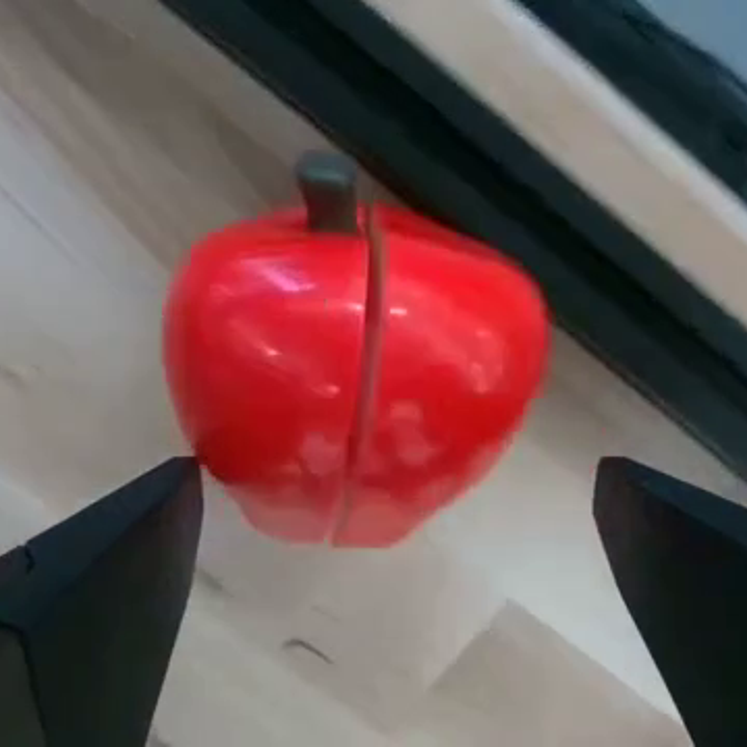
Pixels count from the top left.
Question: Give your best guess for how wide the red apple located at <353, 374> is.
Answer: 5.8 centimeters

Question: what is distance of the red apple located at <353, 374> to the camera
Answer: 9.5 centimeters

